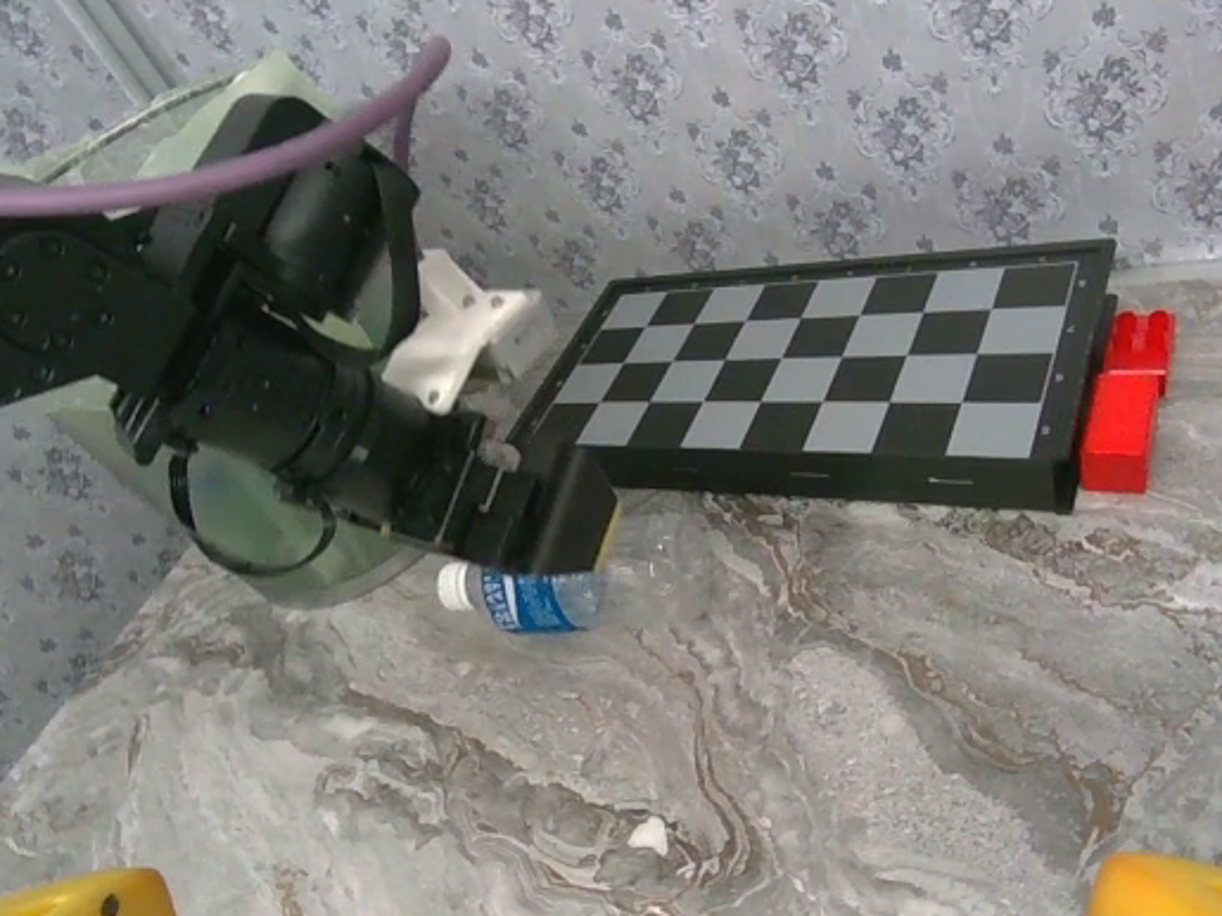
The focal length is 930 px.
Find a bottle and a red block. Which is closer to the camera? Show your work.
Bottle: at (653, 580), depth ≈ 55.9 cm
Red block: at (1123, 414), depth ≈ 46.7 cm
Compare the depths: 46.7 < 55.9
Closer: red block
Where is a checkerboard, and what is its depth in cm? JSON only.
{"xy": [928, 376], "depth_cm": 52.3}
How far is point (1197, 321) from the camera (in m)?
0.528
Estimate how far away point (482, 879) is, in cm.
46.9
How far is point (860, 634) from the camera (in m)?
0.478
